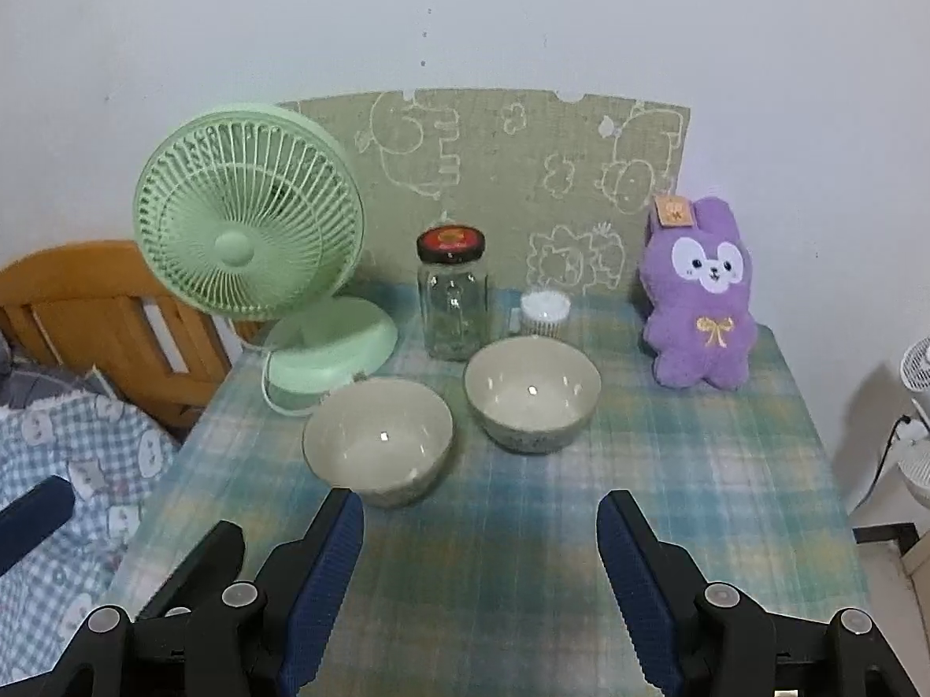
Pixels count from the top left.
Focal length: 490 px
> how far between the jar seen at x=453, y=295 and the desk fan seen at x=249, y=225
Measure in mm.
216 millimeters
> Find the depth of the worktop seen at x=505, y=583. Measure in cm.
35.9 centimeters
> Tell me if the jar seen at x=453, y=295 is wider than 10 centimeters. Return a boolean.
false
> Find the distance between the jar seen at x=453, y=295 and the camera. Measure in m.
0.485 meters
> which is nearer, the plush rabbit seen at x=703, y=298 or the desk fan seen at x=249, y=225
the desk fan
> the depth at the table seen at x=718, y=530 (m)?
0.380 meters
